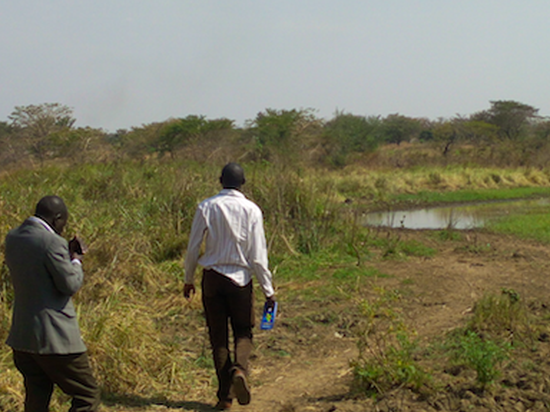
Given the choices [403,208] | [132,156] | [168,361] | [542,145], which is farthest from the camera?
[542,145]

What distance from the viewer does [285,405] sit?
17.5ft

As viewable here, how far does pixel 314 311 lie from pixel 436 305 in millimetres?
1509

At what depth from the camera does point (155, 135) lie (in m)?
30.1

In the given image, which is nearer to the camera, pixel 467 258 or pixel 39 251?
pixel 39 251

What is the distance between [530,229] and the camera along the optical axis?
1659 centimetres

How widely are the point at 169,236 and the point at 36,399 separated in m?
7.06

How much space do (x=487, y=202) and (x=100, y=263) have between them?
2001 centimetres

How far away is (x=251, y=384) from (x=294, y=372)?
45cm

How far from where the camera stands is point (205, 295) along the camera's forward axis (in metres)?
5.63

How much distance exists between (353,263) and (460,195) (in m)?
18.6

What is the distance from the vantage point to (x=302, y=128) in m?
32.6

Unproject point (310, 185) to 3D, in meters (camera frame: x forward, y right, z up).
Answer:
(13.54, 0.65, 0.38)

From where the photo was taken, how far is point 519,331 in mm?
6751

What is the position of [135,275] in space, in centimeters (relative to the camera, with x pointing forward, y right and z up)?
(978, -171, -86)

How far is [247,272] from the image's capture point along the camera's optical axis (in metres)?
5.59

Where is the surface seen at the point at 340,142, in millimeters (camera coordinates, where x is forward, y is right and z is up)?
(40221, 3540, 3435)

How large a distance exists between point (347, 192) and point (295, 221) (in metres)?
14.4

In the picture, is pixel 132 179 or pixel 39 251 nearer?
pixel 39 251

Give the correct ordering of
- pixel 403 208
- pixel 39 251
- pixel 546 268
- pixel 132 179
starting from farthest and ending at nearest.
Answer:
1. pixel 403 208
2. pixel 132 179
3. pixel 546 268
4. pixel 39 251

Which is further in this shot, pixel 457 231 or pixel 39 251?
pixel 457 231

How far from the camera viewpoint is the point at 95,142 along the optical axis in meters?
16.5

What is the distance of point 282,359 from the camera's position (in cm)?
710
